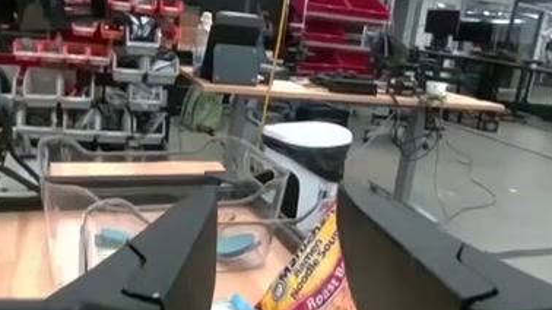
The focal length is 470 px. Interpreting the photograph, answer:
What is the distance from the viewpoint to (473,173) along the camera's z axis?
400.6 centimetres

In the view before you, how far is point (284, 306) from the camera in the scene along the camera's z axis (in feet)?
1.341

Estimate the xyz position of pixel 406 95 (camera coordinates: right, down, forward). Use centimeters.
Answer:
(70.0, -32.5, 261.8)

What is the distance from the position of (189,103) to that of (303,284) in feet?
10.980

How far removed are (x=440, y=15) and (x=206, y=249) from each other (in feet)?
17.933

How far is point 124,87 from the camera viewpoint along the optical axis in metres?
2.115

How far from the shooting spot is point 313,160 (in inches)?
84.59

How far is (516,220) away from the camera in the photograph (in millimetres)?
3170

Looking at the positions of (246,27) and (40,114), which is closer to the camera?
(40,114)

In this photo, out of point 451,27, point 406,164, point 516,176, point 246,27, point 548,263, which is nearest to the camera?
point 246,27

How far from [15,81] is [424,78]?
2205 mm

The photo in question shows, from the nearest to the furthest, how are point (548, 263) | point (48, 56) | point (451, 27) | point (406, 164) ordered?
point (48, 56), point (548, 263), point (406, 164), point (451, 27)

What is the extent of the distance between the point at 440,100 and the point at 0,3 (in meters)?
2.610

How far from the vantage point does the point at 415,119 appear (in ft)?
9.654

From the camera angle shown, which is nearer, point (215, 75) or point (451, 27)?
point (215, 75)

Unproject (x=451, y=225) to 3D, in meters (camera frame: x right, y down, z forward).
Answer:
(1.030, 0.413, 2.935)

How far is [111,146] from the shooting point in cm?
213.9

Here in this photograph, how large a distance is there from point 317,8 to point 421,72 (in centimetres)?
169.5

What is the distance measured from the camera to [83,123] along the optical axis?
205.5cm

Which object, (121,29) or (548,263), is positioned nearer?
(121,29)

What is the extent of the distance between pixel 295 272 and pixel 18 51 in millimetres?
1958

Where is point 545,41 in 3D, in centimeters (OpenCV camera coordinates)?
(289.5, -123.5, 529.1)

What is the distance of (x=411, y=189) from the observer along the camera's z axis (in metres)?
3.368
